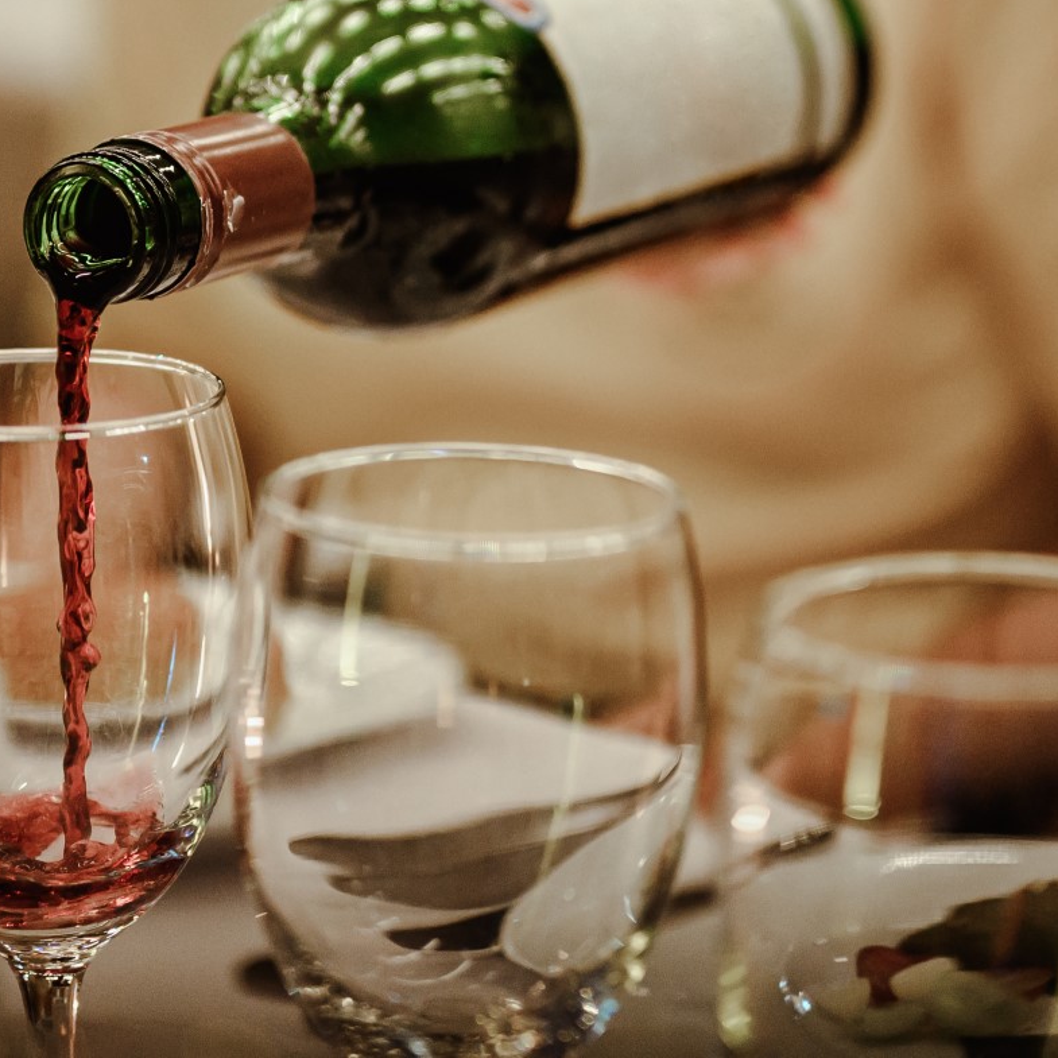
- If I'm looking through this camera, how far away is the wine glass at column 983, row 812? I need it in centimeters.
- The camera is 58.5 cm from the wine glass at column 983, row 812.
